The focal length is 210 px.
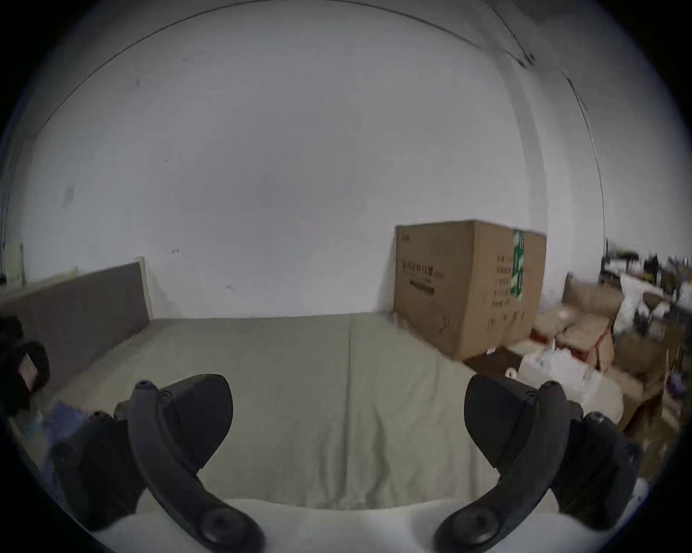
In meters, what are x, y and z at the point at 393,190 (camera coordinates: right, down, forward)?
(0.265, -0.482, 1.084)

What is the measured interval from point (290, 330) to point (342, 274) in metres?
0.408

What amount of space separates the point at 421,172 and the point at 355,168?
1.305ft

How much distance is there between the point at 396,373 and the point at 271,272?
78.1 cm

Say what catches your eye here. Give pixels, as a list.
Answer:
- shirt (66, 416)

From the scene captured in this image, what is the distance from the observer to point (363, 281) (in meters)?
1.162

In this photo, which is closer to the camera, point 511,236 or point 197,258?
point 511,236

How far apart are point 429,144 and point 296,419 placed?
57.44 inches

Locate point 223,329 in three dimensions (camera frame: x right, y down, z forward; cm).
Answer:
(-59.7, 25.5, 88.1)

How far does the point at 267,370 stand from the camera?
605 millimetres

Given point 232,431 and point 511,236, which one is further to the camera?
point 511,236

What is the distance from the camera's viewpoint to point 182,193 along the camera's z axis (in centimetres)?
86.3

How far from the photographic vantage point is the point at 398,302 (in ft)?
3.803

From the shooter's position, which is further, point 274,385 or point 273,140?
point 273,140

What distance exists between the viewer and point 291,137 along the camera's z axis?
0.929 meters

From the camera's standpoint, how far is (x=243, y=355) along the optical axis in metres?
0.681

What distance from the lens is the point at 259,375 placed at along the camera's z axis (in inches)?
22.66

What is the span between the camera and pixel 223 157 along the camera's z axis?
0.878 m
